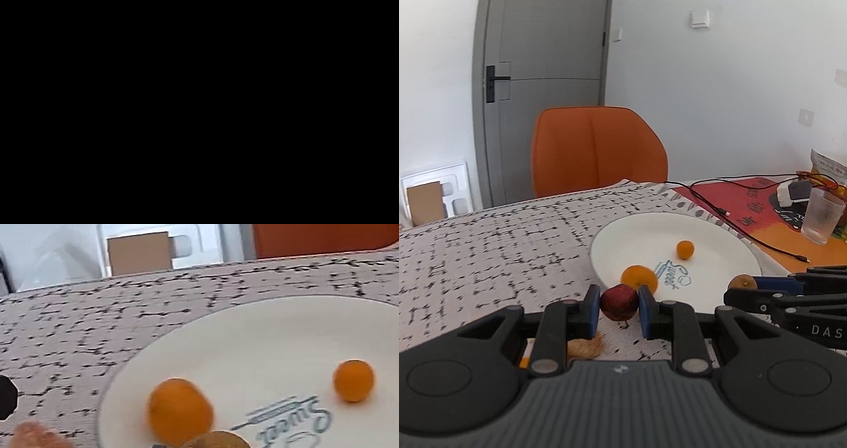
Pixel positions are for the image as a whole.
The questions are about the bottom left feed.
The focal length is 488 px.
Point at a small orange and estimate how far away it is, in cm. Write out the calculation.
Location: (353, 381)
Endpoints: (353, 359), (353, 404)
Apparent size = 404 − 359 = 45 px
Real size ≈ 2.6 cm
Depth = focal length × real size ÷ apparent size = 488 × 2.6 ÷ 45 = 28.2 cm
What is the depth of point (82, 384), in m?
0.352
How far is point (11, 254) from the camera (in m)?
1.914
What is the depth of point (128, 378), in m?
0.287
